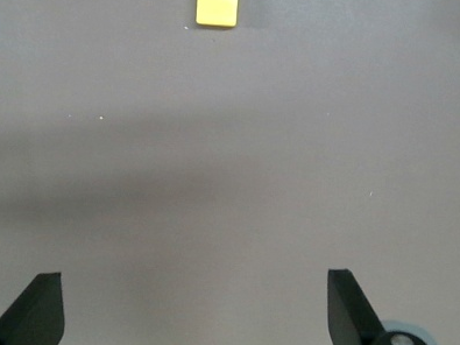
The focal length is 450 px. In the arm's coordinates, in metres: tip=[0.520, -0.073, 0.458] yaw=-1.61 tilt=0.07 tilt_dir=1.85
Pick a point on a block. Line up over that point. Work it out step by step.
Block: at (218, 5)
Spot straight below the gripper: (236, 111)
Offset right in the picture ≈ -0.020 m
Offset up in the picture ≈ 0.139 m
Picture right, in the arm's axes = (cos(yaw), sin(yaw)) = (cos(-1.61), sin(-1.61)) = (-0.039, -0.999)
Picture up, in the arm's axes = (-sin(yaw), cos(yaw)) = (0.999, -0.039)
Move = offset right · picture right + offset up · picture up = -0.020 · (-0.039, -0.999) + 0.139 · (0.999, -0.039) = (0.140, 0.015) m
Target = tip + move = (0.520, -0.073) + (0.140, 0.015) = (0.660, -0.058) m
Length of the move = √(0.140² + 0.015²) = 0.141 m
Lined up before moving (within 0.02 m)? 0.141 ≥ 0.02, so no
